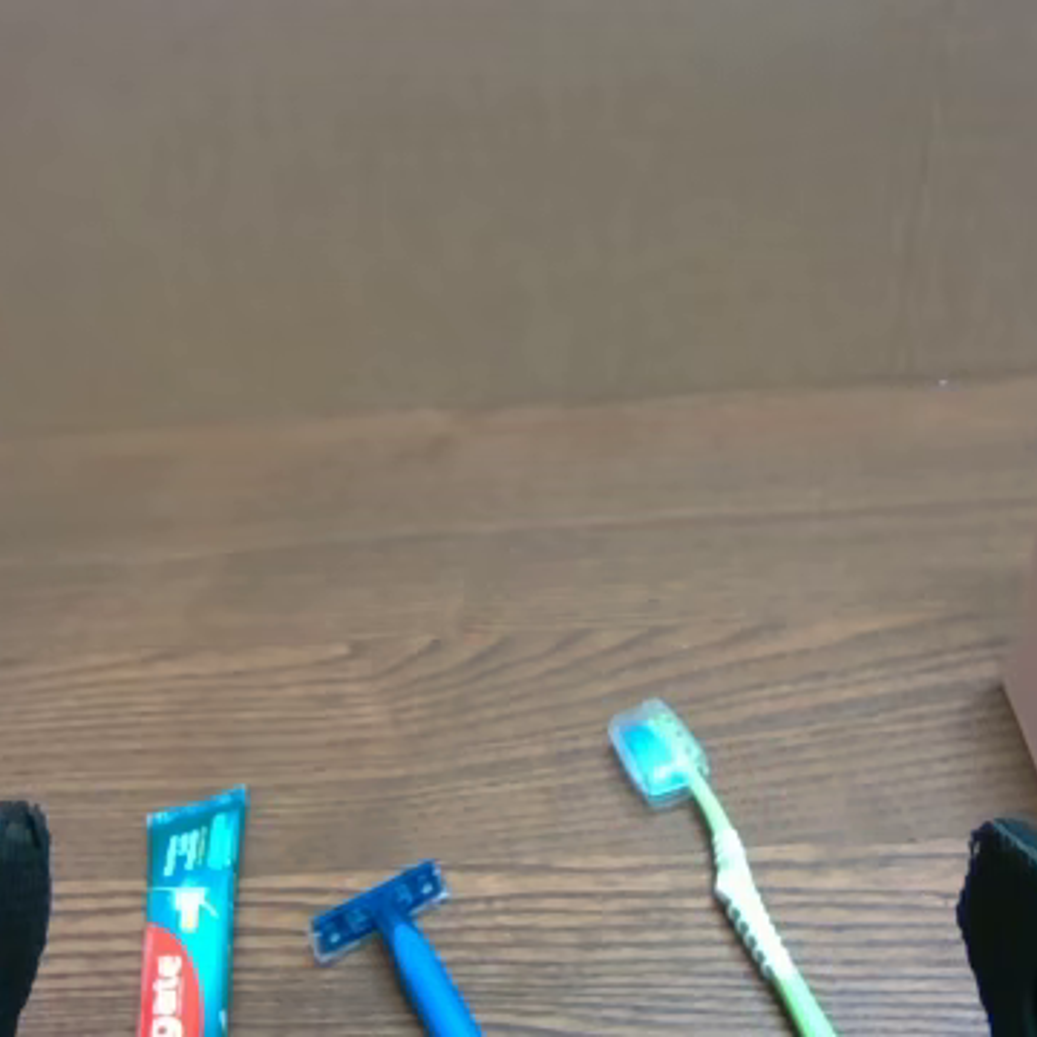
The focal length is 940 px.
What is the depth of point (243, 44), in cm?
50.2
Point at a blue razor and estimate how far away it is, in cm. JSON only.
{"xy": [384, 908], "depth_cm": 27.2}
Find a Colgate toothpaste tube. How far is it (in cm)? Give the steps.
Location: (194, 865)
Edge pixels: (147, 909), (230, 913)
Span in pixels = √((230 − 147)² + (913 − 909)²) = 83 px
Real span ≈ 2.6 cm
Depth = focal length × real span ÷ span in pixels = 940 × 2.6 ÷ 83 = 29.4 cm
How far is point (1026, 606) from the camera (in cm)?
32.9
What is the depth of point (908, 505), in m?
0.471
